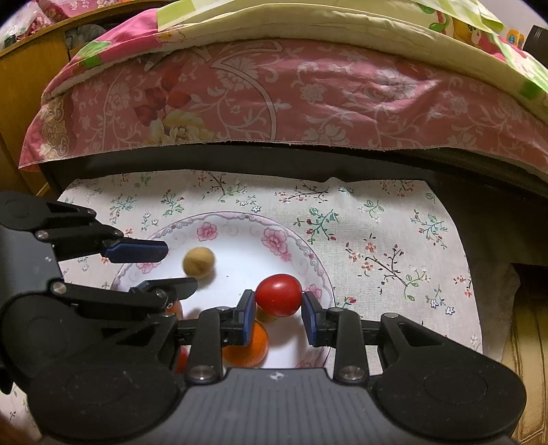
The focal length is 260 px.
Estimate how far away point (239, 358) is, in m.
0.155
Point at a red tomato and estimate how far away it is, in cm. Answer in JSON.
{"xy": [278, 292], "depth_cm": 13.9}
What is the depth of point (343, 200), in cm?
25.6
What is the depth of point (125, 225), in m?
0.271
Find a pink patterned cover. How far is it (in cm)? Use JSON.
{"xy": [301, 91], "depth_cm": 22.3}
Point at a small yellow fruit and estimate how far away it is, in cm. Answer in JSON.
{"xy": [198, 262], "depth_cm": 19.2}
